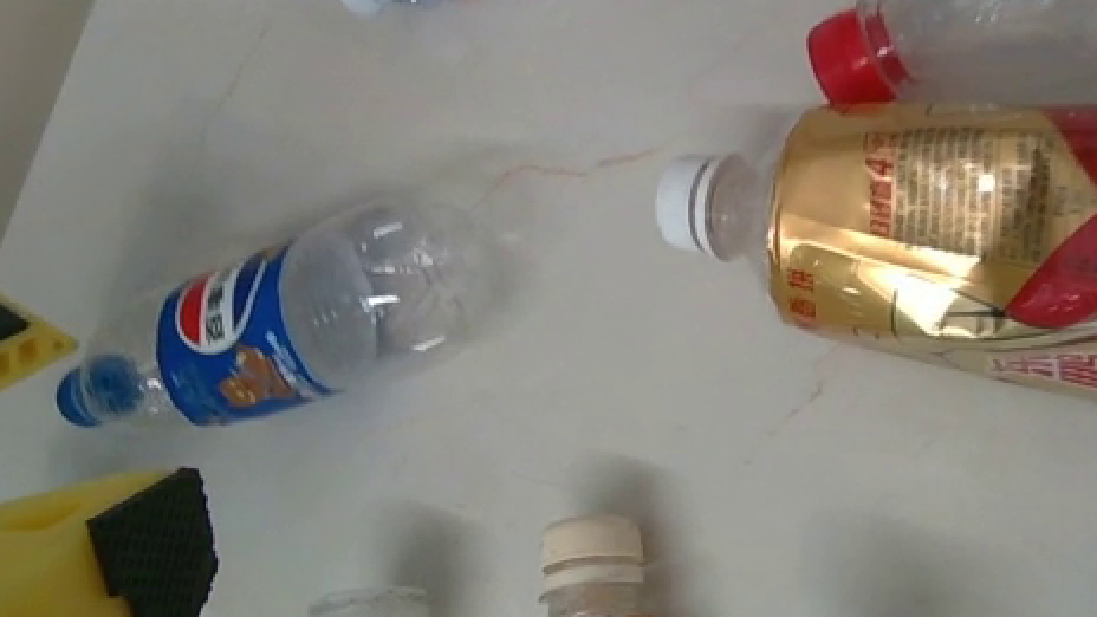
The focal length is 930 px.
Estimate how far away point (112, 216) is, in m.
0.53
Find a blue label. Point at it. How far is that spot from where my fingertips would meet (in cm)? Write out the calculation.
Where the fingertips would meet: at (661, 521), depth ≈ 9.4 cm
Blue label: at (230, 365), depth ≈ 35.3 cm
Ahead = object depth - fingertip depth = 35.3 - 9.4 = 25.9 cm
Right of the fingertips ≈ -16.0 cm
Down from the fingertips ≈ 3.3 cm
Straight-line distance = sqrt(ahead^2 + right^2 + down^2) = sqrt(25.9^2 + (-16.0)^2 + 3.3^2) = 30.6 cm
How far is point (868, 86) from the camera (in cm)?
27.2
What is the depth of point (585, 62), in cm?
37.5
